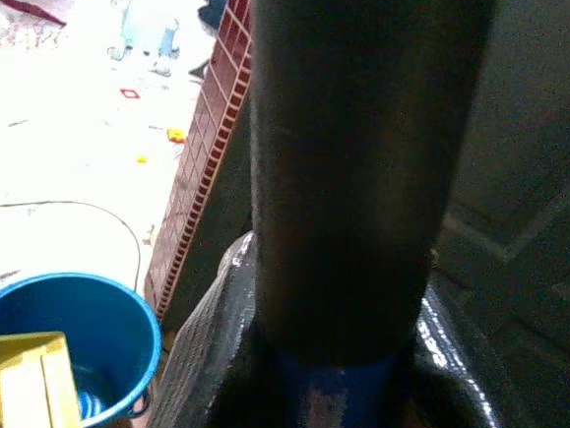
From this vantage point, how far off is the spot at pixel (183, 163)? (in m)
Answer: Along the camera's viewing axis, the spot at pixel (183, 163) is 0.81 m out.
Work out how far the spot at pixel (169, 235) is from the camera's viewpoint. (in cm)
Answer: The spot at pixel (169, 235) has a depth from the camera of 86 cm.
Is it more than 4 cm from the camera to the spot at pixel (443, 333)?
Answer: Yes.
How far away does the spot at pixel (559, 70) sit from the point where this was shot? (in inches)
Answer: The spot at pixel (559, 70) sits 19 in from the camera.
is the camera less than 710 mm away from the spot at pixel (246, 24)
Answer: Yes.
